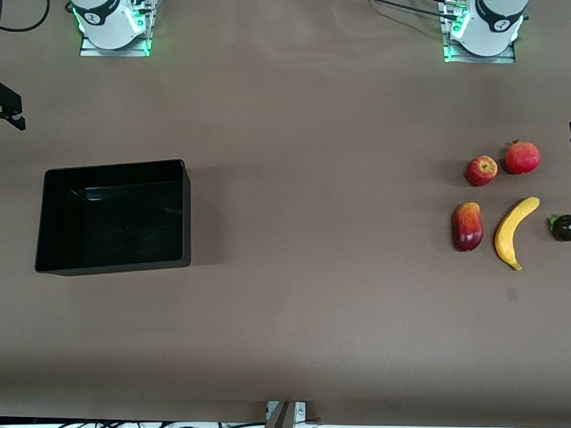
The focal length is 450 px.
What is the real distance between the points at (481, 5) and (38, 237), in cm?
120.9
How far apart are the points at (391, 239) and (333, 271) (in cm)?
16.1
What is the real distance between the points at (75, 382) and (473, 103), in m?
1.19
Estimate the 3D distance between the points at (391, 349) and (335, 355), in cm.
12.7
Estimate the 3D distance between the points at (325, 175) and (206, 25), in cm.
57.3
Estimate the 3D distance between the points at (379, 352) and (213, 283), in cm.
41.0
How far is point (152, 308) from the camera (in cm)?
103.5
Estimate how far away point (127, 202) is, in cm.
111.3
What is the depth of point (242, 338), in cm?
101.2
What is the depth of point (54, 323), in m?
1.02
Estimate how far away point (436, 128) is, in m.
1.18
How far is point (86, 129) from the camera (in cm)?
118.5
